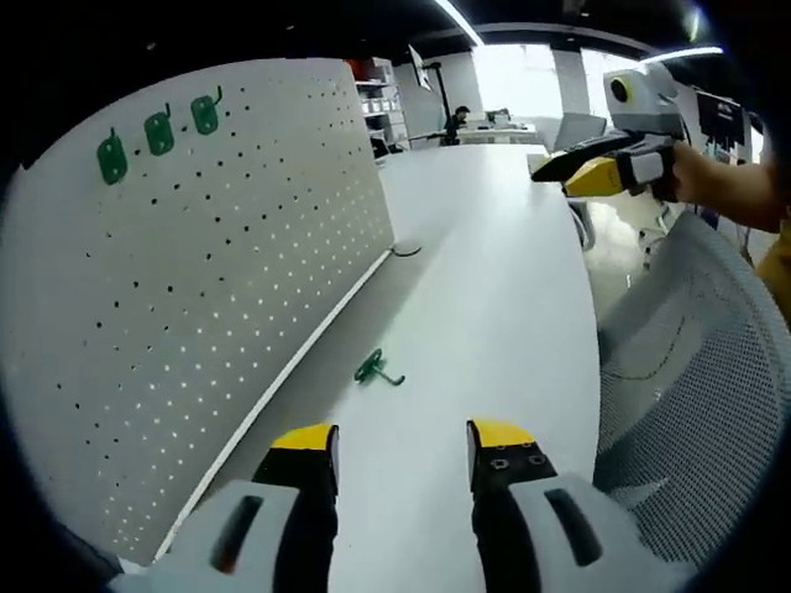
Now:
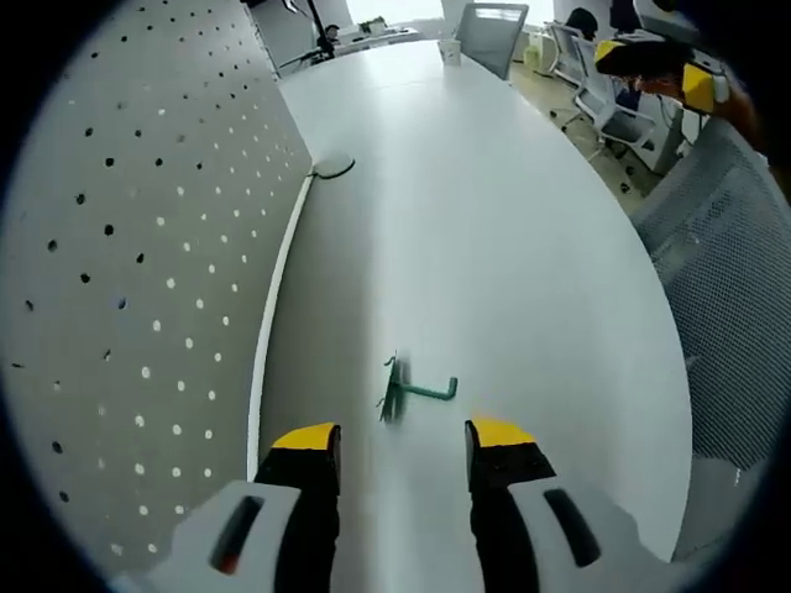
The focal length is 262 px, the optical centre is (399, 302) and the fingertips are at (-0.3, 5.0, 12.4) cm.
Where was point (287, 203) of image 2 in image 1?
[362, 265]
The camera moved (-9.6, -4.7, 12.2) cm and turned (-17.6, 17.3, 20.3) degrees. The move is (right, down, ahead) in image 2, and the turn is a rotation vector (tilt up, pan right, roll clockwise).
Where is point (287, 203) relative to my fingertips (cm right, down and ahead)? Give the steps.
Same point in image 1: (362, 265)
Lens distortion: too large to triangulate
Estimated depth: about 23.9 cm
Right of the camera: about -11.6 cm
Down from the camera: about -10.2 cm
From the fingertips = (right, down, depth) - fingertips = (-11.6, -10.2, 23.9) - (-0.3, 5.0, 12.4) = (-11.3, -15.2, 11.5) cm
Would the fingertips close on that exact spot? no
